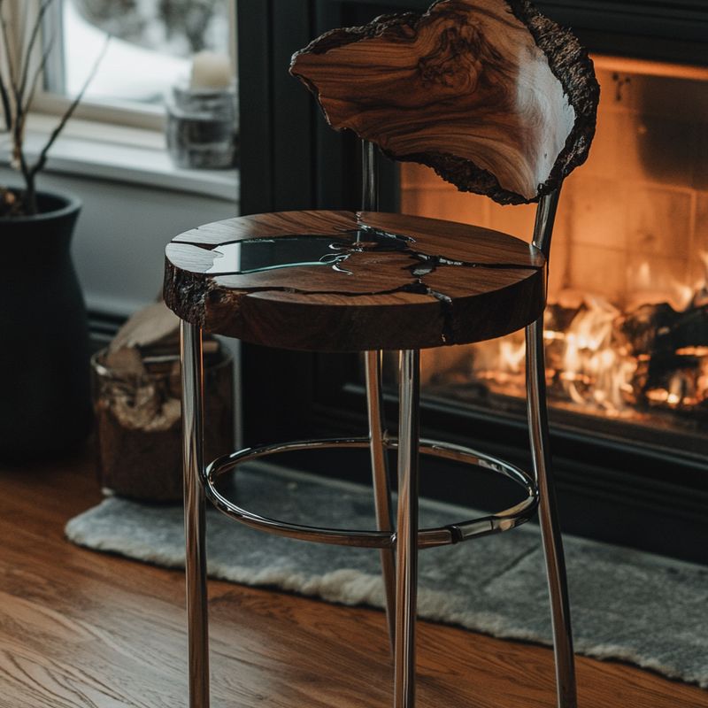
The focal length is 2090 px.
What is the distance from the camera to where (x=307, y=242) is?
2114 millimetres

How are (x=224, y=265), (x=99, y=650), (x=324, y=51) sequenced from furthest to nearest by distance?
1. (x=99, y=650)
2. (x=324, y=51)
3. (x=224, y=265)

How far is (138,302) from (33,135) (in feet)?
1.60

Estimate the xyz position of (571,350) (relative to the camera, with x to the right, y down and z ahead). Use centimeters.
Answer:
(34, 0, 331)

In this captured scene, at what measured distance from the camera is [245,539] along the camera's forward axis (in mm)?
3290

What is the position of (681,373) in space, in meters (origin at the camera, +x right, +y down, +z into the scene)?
(0.49, 0.03, 3.14)

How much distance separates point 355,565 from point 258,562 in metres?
0.15

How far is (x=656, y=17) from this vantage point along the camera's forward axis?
9.35 ft

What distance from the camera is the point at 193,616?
84.0 inches

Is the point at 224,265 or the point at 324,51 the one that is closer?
the point at 224,265

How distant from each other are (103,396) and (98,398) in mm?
34

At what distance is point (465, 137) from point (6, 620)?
1.08 m

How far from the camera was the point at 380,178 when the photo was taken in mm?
3356

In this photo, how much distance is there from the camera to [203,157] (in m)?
3.96

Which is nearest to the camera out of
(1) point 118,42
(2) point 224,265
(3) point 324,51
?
(2) point 224,265

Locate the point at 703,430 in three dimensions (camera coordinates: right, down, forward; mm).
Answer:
(524, 115, 3140)

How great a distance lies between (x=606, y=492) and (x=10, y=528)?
962mm

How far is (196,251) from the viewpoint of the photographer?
201 centimetres

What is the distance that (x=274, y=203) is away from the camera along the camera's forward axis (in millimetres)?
3474

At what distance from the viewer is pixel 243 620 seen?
294 centimetres

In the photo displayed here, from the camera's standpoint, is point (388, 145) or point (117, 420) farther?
point (117, 420)

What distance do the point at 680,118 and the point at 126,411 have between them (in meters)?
1.03
